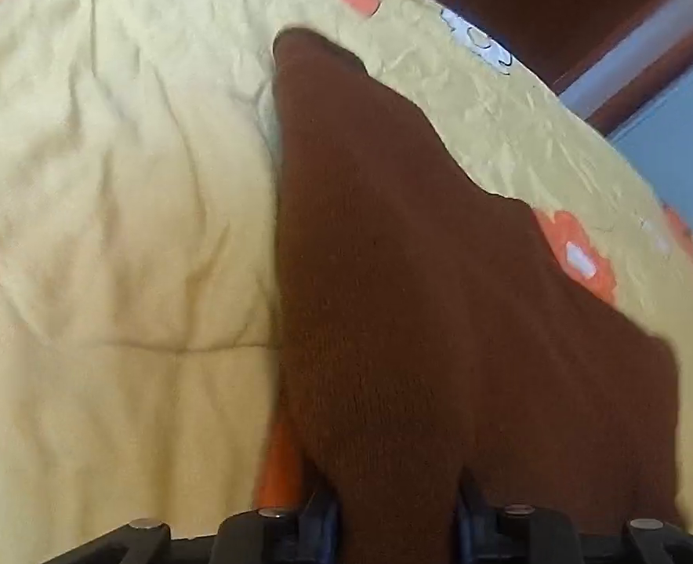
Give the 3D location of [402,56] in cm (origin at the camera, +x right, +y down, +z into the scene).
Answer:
(4.0, -17.1, 42.0)

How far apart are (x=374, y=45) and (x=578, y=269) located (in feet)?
0.72

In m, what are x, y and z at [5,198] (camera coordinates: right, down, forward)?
(-0.106, -0.028, 0.159)

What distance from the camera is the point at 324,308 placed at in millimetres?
172

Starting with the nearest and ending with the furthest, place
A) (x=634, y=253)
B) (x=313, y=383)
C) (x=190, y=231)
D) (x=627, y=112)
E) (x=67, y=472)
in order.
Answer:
1. (x=67, y=472)
2. (x=313, y=383)
3. (x=190, y=231)
4. (x=634, y=253)
5. (x=627, y=112)

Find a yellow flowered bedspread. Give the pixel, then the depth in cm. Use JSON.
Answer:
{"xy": [12, 174], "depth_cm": 16.3}

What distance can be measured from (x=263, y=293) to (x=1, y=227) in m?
0.09

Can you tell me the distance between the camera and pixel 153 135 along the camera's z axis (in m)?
0.21

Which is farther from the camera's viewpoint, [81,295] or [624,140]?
[624,140]

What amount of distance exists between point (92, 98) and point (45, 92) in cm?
2.0

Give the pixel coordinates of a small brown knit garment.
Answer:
(404, 291)

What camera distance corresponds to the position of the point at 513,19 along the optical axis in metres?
2.34

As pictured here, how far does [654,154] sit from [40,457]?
5.125 ft

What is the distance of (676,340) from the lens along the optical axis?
476 millimetres

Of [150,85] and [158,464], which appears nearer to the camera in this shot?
[158,464]

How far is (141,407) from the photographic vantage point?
14.9cm

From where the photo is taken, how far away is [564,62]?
2.50 meters

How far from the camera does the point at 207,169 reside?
0.721 feet

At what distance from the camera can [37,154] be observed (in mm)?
174
